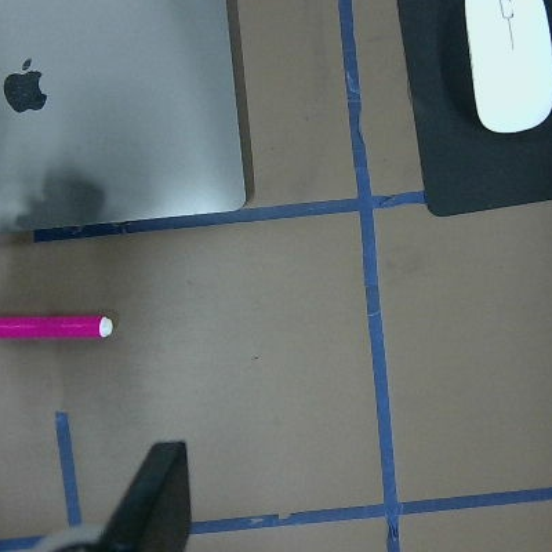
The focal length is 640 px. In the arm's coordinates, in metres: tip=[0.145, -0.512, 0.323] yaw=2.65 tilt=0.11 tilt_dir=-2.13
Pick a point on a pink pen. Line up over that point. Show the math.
Pink pen: at (90, 324)
Spot straight below the gripper: (346, 295)
Gap right in the picture ~ -0.188 m
Gap up in the picture ~ -0.015 m
Picture right, in the arm's axes = (cos(yaw), sin(yaw)) = (cos(2.65), sin(2.65)) = (-0.882, 0.472)
Picture up, in the arm's axes = (-sin(yaw), cos(yaw)) = (-0.472, -0.882)
Move = gap right * picture right + gap up * picture up = -0.188 * (-0.882, 0.472) + (-0.015) * (-0.472, -0.882) = (0.173, -0.076) m
Target = tip + move = (0.145, -0.512) + (0.173, -0.076) = (0.318, -0.588) m
Distance to move = sqrt(0.173**2 + (-0.076)**2) = 0.189 m
Lined up to begin with (within 0.02 m)? 0.189 >= 0.02, so no
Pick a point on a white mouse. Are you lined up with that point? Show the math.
White mouse: at (508, 21)
Spot straight below the gripper: (346, 295)
Gap right in the picture ~ 0.118 m
Gap up in the picture ~ 0.196 m
Picture right, in the arm's axes = (cos(yaw), sin(yaw)) = (cos(2.65), sin(2.65)) = (-0.882, 0.472)
Picture up, in the arm's axes = (-sin(yaw), cos(yaw)) = (-0.472, -0.882)
Move = gap right * picture right + gap up * picture up = 0.118 * (-0.882, 0.472) + 0.196 * (-0.472, -0.882) = (-0.197, -0.117) m
Target = tip + move = (0.145, -0.512) + (-0.197, -0.117) = (-0.052, -0.629) m
Distance to move = sqrt((-0.197)**2 + (-0.117)**2) = 0.229 m
Lined up (within 0.02 m)? 0.229 >= 0.02, so no
